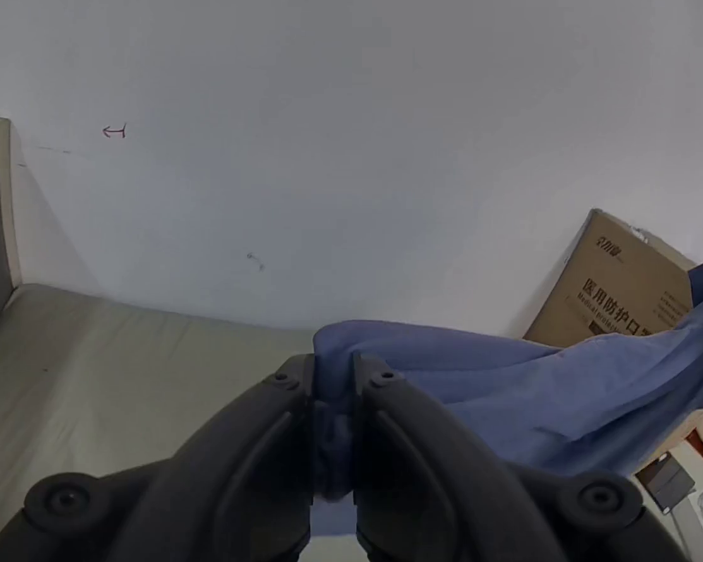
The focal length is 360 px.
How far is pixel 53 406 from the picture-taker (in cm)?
46.0

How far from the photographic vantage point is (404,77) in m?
0.61

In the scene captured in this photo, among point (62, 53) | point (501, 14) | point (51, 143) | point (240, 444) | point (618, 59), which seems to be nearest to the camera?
point (240, 444)

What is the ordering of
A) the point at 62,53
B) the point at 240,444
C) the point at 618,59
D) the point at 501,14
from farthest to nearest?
the point at 618,59
the point at 501,14
the point at 62,53
the point at 240,444

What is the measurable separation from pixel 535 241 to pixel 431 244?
0.34m

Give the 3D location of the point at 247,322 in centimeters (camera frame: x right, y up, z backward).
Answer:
(-25.1, -10.6, -85.2)

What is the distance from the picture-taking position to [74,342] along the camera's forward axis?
0.59 metres

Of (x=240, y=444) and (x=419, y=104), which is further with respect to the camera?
(x=419, y=104)

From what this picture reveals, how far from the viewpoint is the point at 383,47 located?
56.4 cm

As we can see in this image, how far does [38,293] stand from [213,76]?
2.105ft

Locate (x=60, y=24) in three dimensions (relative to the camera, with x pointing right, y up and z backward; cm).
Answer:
(-53.9, 43.9, -38.7)

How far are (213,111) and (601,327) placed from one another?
44.32 inches

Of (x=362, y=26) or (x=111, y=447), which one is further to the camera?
(x=362, y=26)

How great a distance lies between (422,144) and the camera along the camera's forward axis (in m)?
0.70

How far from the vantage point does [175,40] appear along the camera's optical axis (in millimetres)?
475

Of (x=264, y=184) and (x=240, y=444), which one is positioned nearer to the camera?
(x=240, y=444)

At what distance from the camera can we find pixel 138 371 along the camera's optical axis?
1.995 feet

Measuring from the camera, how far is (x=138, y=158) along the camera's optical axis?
580 millimetres

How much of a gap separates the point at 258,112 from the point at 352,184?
239 millimetres

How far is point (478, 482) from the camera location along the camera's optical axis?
62mm

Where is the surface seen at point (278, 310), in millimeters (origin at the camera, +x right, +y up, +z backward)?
(-174, -74, -859)

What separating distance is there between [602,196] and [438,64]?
2.282 feet

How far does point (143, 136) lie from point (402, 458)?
69.7 cm
